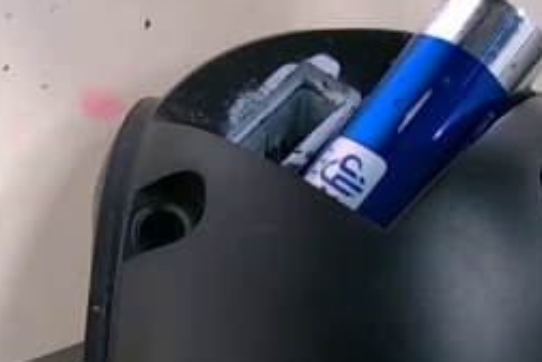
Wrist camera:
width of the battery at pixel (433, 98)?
1.2 centimetres.
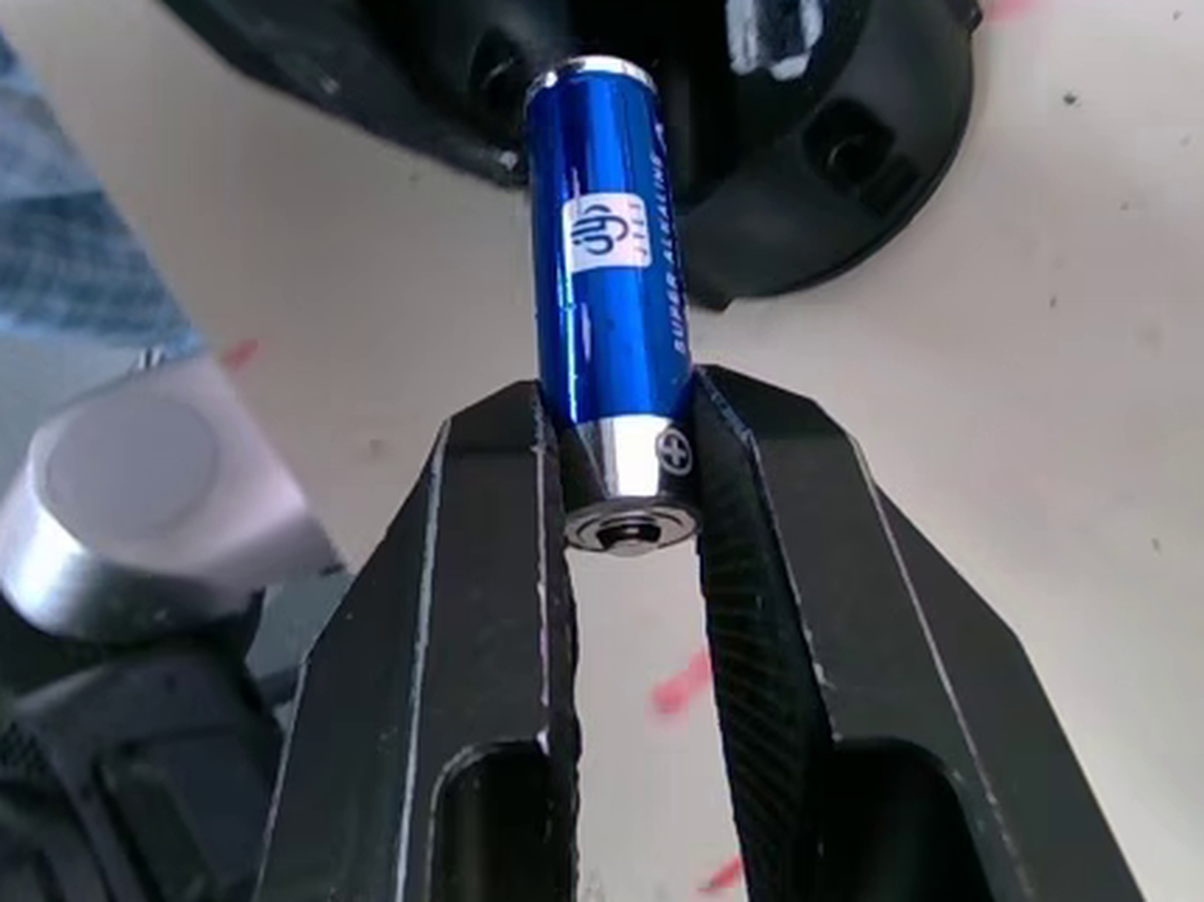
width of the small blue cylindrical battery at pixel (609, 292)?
1.5 centimetres.
